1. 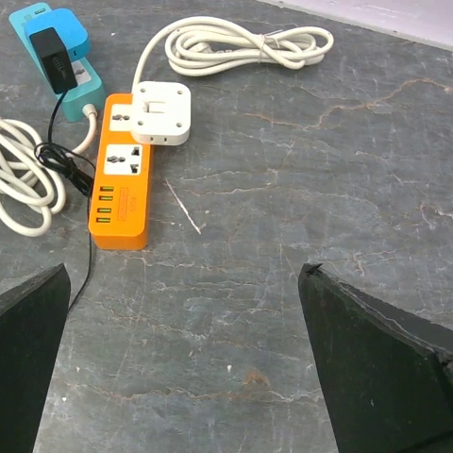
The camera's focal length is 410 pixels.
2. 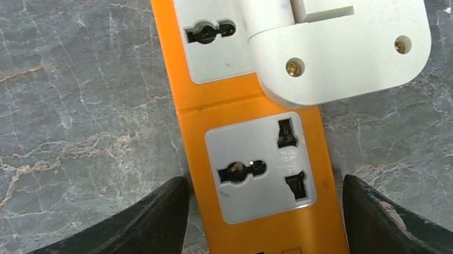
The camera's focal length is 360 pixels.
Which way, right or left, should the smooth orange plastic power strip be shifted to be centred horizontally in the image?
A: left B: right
A
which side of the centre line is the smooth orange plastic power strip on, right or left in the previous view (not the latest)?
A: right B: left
B
